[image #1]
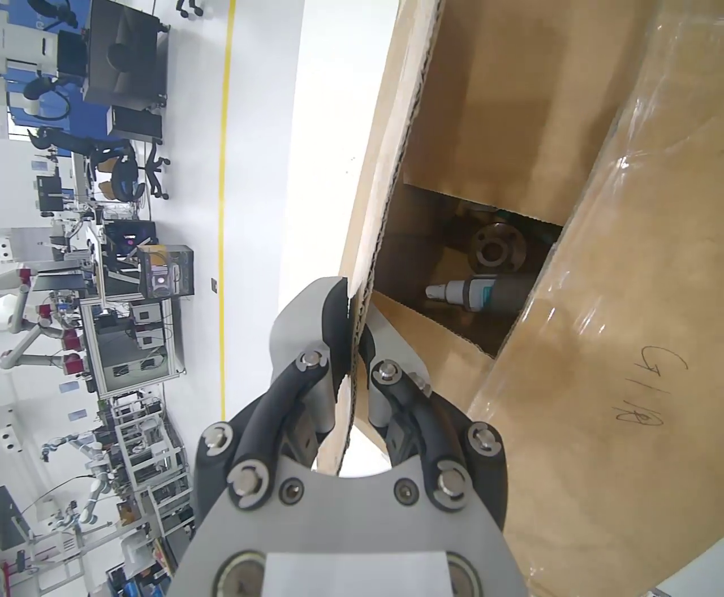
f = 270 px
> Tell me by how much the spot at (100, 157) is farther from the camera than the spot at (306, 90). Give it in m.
2.04 meters
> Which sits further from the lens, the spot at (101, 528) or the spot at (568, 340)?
the spot at (101, 528)
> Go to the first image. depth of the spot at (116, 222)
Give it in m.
3.03 meters
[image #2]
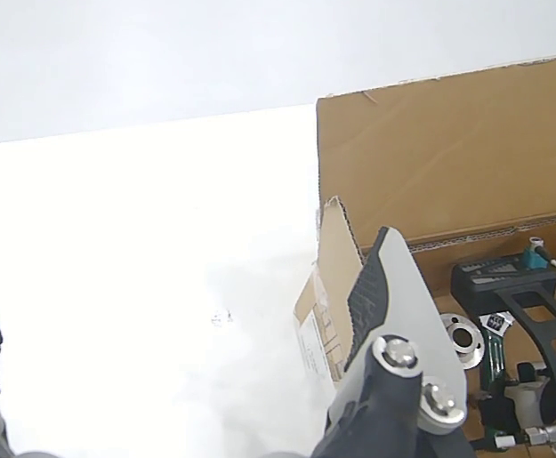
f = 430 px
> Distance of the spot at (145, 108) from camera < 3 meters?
yes
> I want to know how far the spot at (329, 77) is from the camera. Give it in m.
1.46 meters
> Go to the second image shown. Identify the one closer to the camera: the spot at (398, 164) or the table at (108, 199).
the spot at (398, 164)
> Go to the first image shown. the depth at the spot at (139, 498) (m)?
3.29 meters
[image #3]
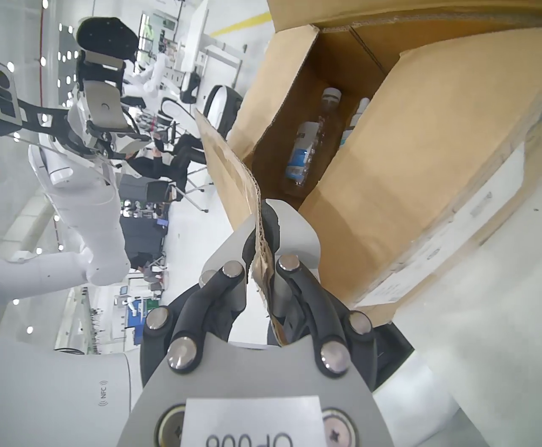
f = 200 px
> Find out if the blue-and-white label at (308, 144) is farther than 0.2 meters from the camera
yes
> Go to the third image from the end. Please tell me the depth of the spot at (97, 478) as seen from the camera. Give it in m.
3.41 meters
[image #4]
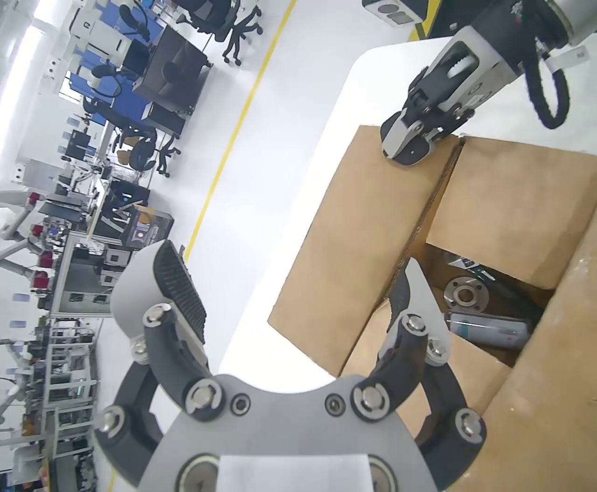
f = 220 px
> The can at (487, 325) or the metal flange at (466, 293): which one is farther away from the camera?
the metal flange
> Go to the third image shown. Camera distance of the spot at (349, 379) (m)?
0.05 meters
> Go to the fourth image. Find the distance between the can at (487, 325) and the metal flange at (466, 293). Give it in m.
0.05 meters
